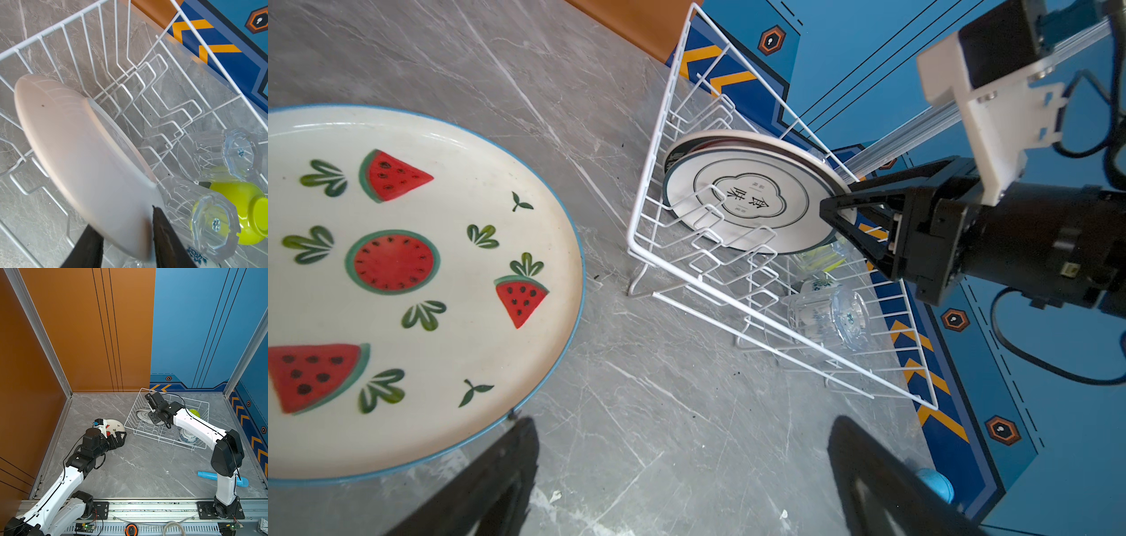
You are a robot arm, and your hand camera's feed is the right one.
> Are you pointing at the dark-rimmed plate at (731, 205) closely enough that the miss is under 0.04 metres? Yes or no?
No
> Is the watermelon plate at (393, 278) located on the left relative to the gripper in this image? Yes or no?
Yes
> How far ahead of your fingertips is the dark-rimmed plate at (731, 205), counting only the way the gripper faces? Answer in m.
0.25
